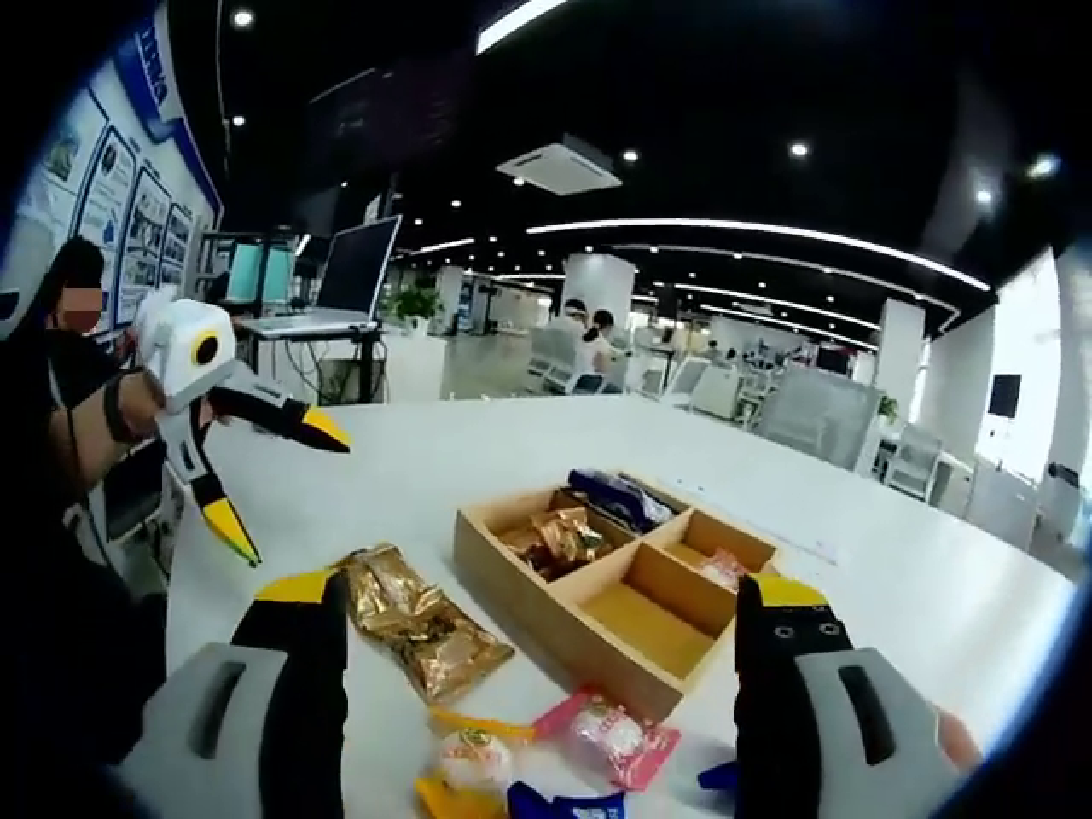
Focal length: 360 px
Q: Imagine showing someone this image flipped left-to-right; which object would they see farther right, the gold packets at (410, 620) or the blue packet at (618, 497)?
A: the gold packets
Q: If this photo were printed on thin paper and viewed through the back against a light, would the pink sweet appear to the left or right of the gold packets at (410, 620)?
A: left
Q: Does moving the pink sweet to the image centre require decreasing its x-coordinate?
A: yes
